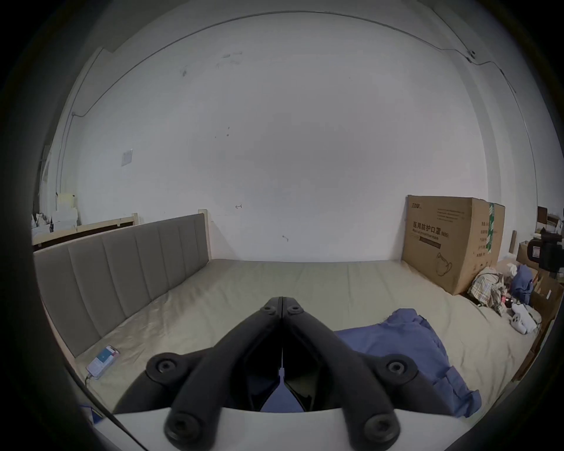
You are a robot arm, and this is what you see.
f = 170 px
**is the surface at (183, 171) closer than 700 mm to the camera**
No

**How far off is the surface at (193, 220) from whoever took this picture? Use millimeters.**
Approx. 997 mm

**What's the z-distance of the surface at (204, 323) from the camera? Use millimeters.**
Approx. 505 mm

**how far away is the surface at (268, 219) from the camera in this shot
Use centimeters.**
Approx. 116 cm

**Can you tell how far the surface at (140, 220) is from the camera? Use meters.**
Approx. 1.28 m

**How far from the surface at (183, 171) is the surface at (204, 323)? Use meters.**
Approx. 1.16 m

